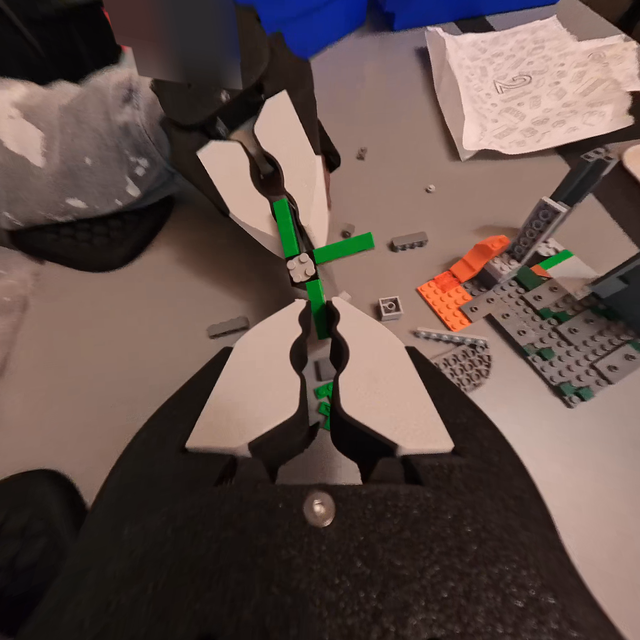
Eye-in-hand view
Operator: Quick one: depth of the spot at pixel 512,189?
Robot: The camera is 27.2 cm from the spot at pixel 512,189.
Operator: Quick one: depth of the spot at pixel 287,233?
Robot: The camera is 14.8 cm from the spot at pixel 287,233.
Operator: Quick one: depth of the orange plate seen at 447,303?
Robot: The camera is 22.1 cm from the orange plate seen at 447,303.
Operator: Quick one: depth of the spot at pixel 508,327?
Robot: The camera is 20.4 cm from the spot at pixel 508,327.
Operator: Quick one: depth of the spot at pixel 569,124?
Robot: The camera is 27.6 cm from the spot at pixel 569,124.
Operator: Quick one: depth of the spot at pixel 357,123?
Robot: The camera is 33.9 cm from the spot at pixel 357,123.
